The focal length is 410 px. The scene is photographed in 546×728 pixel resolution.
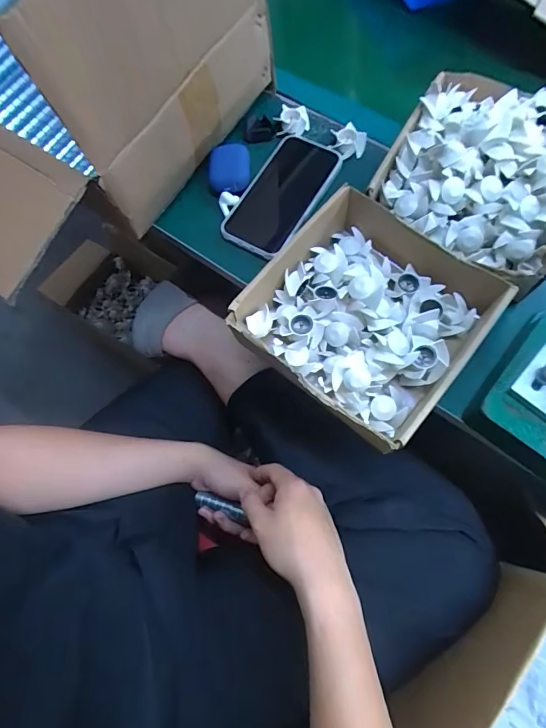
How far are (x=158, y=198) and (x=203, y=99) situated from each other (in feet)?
0.378

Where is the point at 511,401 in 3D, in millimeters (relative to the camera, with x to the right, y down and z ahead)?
(212, 33, 369)

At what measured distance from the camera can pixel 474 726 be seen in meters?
0.321

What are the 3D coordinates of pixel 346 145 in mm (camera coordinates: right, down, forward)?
(92, -272, 518)

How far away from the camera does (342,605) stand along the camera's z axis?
13.00 inches

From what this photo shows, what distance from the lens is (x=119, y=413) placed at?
614 mm

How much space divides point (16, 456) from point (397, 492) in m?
0.415

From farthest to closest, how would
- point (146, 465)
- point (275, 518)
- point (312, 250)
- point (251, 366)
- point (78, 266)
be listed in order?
point (78, 266) > point (251, 366) > point (146, 465) > point (312, 250) > point (275, 518)

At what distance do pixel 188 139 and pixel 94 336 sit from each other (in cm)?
84.5

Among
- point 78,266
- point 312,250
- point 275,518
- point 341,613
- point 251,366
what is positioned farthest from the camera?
point 78,266

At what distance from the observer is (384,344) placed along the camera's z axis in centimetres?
37.8

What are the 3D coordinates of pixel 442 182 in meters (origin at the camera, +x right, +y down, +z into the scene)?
(0.169, -0.182, 0.415)

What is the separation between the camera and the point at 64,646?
0.288 metres

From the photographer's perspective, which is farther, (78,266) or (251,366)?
(78,266)

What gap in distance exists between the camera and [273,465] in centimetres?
45.2

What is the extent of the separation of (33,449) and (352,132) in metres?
0.536

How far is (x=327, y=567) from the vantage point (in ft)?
1.146

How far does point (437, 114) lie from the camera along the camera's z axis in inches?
17.86

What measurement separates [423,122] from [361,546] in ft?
1.494

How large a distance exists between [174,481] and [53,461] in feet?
0.463

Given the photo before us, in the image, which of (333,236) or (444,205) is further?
(333,236)

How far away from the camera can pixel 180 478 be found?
1.707 feet

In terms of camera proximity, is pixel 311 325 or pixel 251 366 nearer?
pixel 311 325
